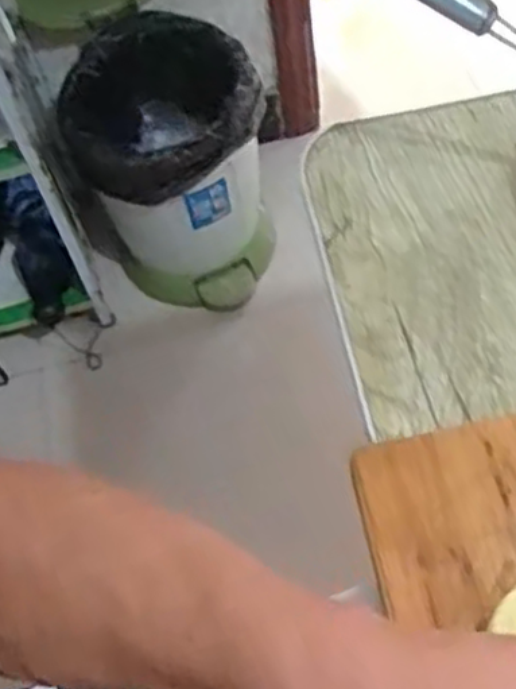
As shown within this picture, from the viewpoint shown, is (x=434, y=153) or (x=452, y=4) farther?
(x=434, y=153)

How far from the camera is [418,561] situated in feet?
1.362

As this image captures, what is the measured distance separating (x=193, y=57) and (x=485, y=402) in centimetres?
89.8

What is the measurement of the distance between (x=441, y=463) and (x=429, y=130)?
235 mm

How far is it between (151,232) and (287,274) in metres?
0.226

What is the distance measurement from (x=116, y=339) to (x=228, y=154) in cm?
37.6

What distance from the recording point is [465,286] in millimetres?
511

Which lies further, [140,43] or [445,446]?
[140,43]

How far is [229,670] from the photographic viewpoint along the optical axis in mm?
337

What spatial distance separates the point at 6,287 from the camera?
139.5 cm

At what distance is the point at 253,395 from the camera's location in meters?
1.452

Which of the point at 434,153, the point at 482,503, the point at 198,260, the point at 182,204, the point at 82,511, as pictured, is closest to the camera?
the point at 82,511

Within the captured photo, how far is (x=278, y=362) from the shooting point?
1429 millimetres

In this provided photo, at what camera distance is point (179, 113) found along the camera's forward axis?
51.43 inches

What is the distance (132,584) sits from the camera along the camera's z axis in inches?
14.15

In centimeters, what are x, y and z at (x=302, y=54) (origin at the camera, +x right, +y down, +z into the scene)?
(7.0, -45.4, 141.7)

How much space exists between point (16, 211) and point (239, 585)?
3.475 ft

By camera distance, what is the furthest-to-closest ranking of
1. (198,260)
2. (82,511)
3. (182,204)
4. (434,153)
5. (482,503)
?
(198,260) → (182,204) → (434,153) → (482,503) → (82,511)

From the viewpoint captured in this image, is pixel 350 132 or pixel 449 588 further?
pixel 350 132

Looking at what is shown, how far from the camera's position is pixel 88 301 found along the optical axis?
1.354 m

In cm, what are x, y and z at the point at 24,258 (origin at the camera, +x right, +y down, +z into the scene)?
(-34.1, -12.8, 136.3)

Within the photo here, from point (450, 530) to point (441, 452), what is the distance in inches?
1.51

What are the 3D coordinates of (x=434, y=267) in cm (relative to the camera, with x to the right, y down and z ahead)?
(10.2, -4.4, 52.2)
